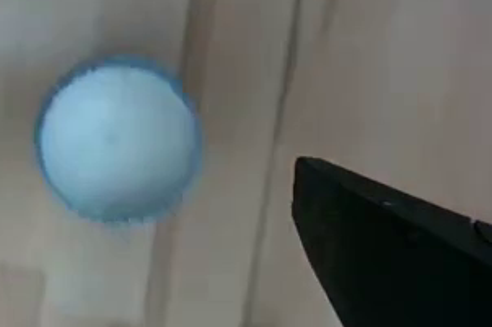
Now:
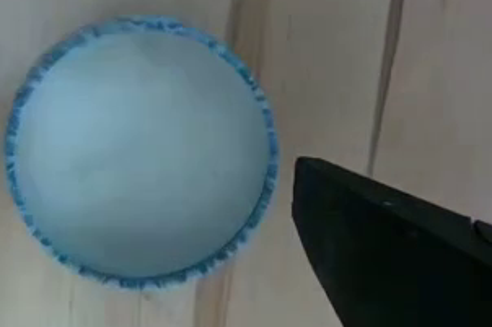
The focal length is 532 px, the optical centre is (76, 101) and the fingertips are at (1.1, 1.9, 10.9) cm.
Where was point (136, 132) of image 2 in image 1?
[118, 125]
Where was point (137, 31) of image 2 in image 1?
[120, 68]
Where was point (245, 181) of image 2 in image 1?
[181, 154]
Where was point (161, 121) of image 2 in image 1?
[133, 119]
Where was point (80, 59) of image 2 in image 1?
[84, 84]
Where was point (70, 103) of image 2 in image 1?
[77, 109]
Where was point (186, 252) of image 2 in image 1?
[146, 197]
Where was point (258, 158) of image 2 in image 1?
[190, 139]
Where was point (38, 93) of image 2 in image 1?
[56, 103]
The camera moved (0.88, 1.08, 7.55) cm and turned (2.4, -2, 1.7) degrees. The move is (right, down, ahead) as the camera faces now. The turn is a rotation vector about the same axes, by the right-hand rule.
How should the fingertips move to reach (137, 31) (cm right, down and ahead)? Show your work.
Match in image 1: (120, 68)
Lens distortion: small
With the camera's turn undone = (120, 68) rotated by (-2.4, 2, -1.7) degrees = (138, 89)
Disparity in y = 89 - 31 = 58 px
Pixels from centre = 89 - 101 = -12 px
Depth = (focal length × move down - pixels from centre × move ahead) / disparity = (532 × 1.08 - (-12) × 7.55) / 58 = (574.56 - (-90.6)) / 58 = 665.16 / 58 = 11.5 cm
Right of the camera = (x - centre x) × depth / focal length = (137 - 76) × 11.5 / 532 = 1.3 cm
Down from the camera = (y - centre y) × depth / focal length = (31 - 101) × 11.5 / 532 = -1.5 cm
Offset = (right, down, depth) - fingertips = (1.3, -1.5, 11.5) - (1.1, 1.9, 10.9) = (0.2, -3.4, 0.6) cm
Between the fingers? no
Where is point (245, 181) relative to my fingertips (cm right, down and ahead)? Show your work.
Match in image 1: (181, 154)
Lens distortion: small
With the camera's turn undone = (181, 154) rotated by (-2.4, 2, -1.7) degrees = (203, 174)
Disparity in x = 203 - 245 = -42 px
Pixels from centre = 203 - 76 = 127 px
Depth = (focal length × move right - pixels from centre × move ahead) / disparity = (532 × 0.88 - 127 × 7.55) / (-42) = (468.16 - 958.85) / (-42) = -490.69 / (-42) = 11.7 cm
Right of the camera = (x - centre x) × depth / focal length = (245 - 76) × 11.7 / 532 = 3.7 cm
Down from the camera = (y - centre y) × depth / focal length = (181 - 101) × 11.7 / 532 = 1.8 cm
Offset = (right, down, depth) - fingertips = (3.7, 1.8, 11.7) - (1.1, 1.9, 10.9) = (2.6, -0.1, 0.8) cm
Between the fingers? maybe
